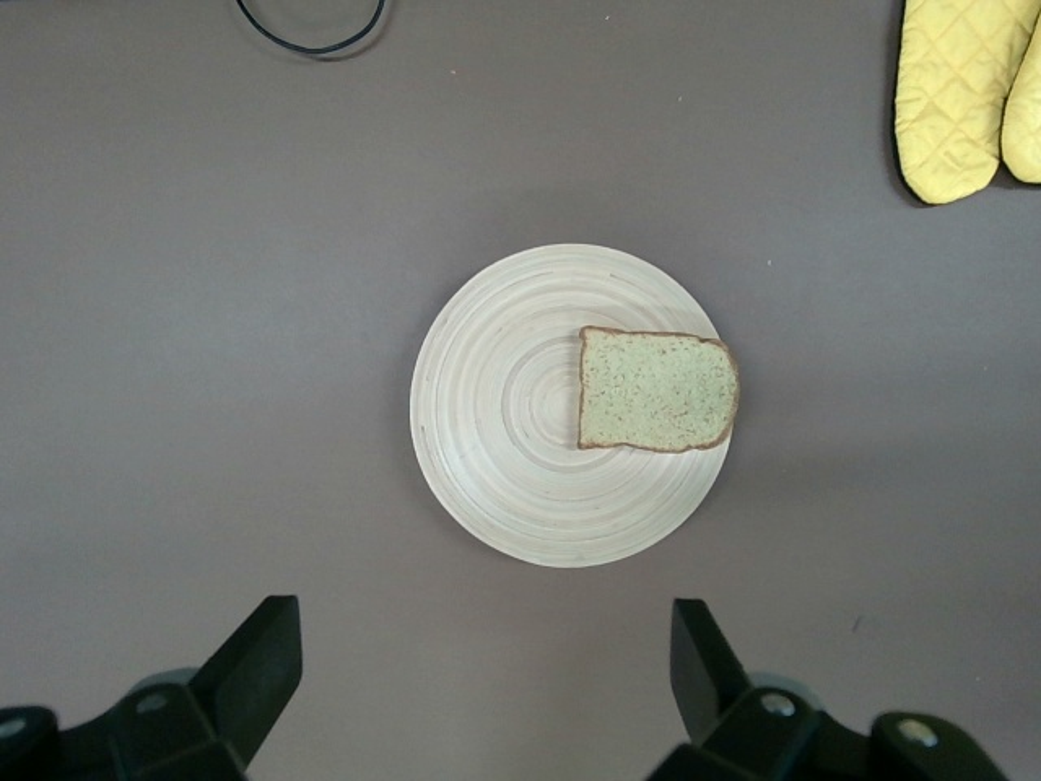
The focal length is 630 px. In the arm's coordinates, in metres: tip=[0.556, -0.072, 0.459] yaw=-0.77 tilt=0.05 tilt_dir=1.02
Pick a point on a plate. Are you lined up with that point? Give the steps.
Plate: pixel (505, 464)
Going straight down, the gripper lands at: (521, 441)
Gap right in the picture ≈ -0.016 m
Gap up in the picture ≈ -0.021 m
Picture right, in the arm's axes = (cos(yaw), sin(yaw)) = (cos(-0.77), sin(-0.77)) = (0.718, -0.696)
Picture up, in the arm's axes = (-sin(yaw), cos(yaw)) = (0.696, 0.718)
Move = gap right · picture right + gap up · picture up = -0.016 · (0.718, -0.696) + (-0.021) · (0.696, 0.718) = (-0.026, -0.004) m
Goal = tip + move = (0.556, -0.072) + (-0.026, -0.004) = (0.530, -0.076) m
Distance to move = √((-0.026)² + (-0.004)²) = 0.026 m
Lined up (within 0.02 m)? 0.026 ≥ 0.02, so no
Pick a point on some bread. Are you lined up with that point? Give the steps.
Bread: pixel (659, 391)
Going straight down, the gripper lands at: (521, 441)
Gap right in the picture ≈ 0.129 m
Gap up in the picture ≈ 0.048 m
Picture right, in the arm's axes = (cos(yaw), sin(yaw)) = (cos(-0.77), sin(-0.77)) = (0.718, -0.696)
Picture up, in the arm's axes = (-sin(yaw), cos(yaw)) = (0.696, 0.718)
Move = gap right · picture right + gap up · picture up = 0.129 · (0.718, -0.696) + 0.048 · (0.696, 0.718) = (0.126, -0.055) m
Goal = tip + move = (0.556, -0.072) + (0.126, -0.055) = (0.682, -0.127) m
Distance to move = √(0.126² + (-0.055)²) = 0.137 m
Lined up (within 0.02 m)? 0.137 ≥ 0.02, so no
